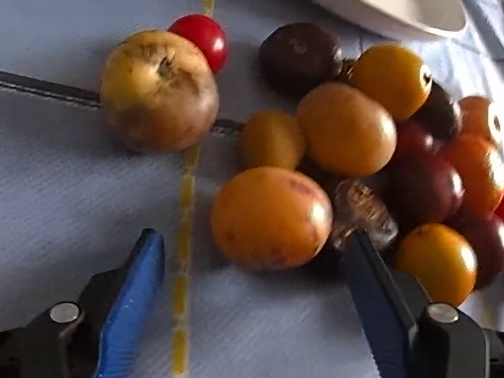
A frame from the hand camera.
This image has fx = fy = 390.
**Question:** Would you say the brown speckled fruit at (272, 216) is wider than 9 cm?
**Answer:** No

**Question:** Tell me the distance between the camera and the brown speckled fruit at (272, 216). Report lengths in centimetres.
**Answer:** 12 cm

